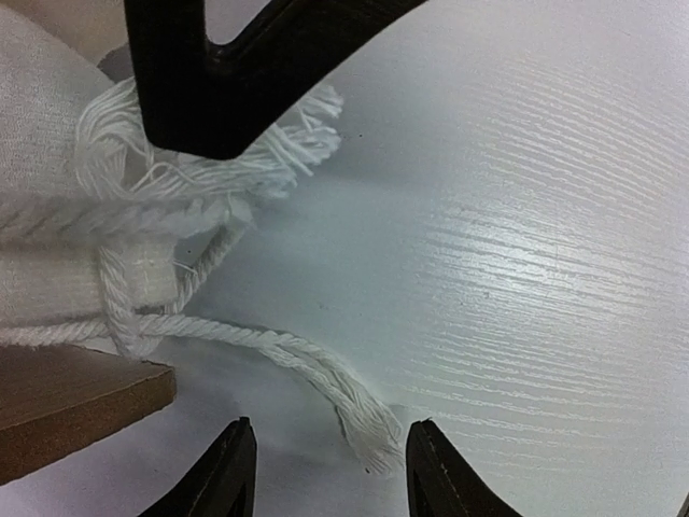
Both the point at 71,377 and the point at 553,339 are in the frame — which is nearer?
the point at 71,377

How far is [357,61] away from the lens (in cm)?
12.4

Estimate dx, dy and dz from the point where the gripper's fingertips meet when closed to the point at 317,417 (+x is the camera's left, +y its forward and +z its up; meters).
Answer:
(0.005, 0.022, -0.002)

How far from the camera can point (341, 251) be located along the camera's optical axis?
11.9cm

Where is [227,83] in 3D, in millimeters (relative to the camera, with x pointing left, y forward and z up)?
(14, 44, 23)

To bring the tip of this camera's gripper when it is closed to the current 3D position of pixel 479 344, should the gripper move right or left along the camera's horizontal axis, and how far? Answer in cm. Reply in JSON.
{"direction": "right", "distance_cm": 4.7}

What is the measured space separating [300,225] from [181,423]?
88 millimetres

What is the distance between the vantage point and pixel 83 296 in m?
0.078

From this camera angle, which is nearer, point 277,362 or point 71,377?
point 71,377

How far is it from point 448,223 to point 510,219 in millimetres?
22

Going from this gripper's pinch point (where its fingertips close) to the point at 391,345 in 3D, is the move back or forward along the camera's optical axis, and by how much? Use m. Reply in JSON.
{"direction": "forward", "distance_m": 0.021}

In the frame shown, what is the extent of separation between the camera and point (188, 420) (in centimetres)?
12.1

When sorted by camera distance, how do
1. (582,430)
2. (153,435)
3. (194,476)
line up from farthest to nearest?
(153,435) → (582,430) → (194,476)

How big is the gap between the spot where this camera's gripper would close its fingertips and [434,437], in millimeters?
28

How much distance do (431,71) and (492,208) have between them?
5.4 cm

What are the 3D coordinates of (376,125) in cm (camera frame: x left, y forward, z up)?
(-1.4, 12.1, 4.3)

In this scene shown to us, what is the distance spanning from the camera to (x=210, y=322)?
4.57 inches

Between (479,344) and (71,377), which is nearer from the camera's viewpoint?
(71,377)

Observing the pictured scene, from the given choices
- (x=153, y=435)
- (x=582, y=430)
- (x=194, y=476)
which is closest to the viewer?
(x=194, y=476)

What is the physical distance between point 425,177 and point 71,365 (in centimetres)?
12.7

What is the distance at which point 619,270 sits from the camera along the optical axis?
4.09 inches

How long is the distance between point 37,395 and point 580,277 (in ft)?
0.533

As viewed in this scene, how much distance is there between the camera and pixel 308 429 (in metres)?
0.115

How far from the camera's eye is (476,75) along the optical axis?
0.384 ft

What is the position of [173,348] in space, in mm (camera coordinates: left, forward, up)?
(59, 124, -35)

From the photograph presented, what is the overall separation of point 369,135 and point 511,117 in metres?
0.052

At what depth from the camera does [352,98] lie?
12.3 centimetres
